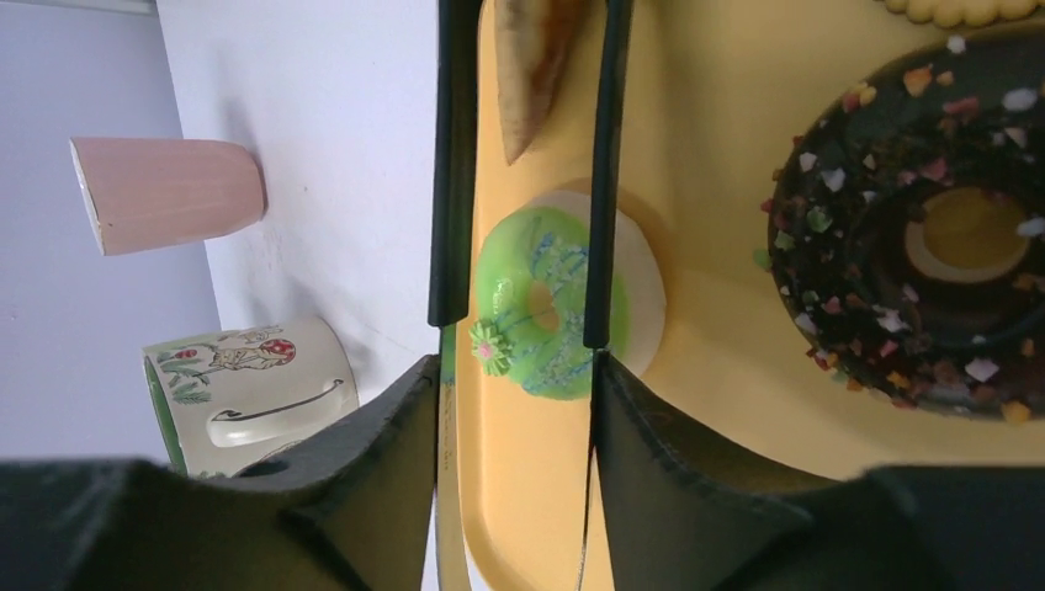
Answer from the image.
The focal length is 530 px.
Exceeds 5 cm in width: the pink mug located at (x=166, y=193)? yes
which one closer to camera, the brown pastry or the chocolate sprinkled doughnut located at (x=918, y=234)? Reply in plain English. Between the brown pastry and the chocolate sprinkled doughnut located at (x=918, y=234), the one more in the foreground is the chocolate sprinkled doughnut.
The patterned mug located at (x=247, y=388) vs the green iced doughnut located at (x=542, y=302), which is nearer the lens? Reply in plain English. In the comparison between the patterned mug located at (x=247, y=388) and the green iced doughnut located at (x=542, y=302), the closer to the camera is the green iced doughnut.
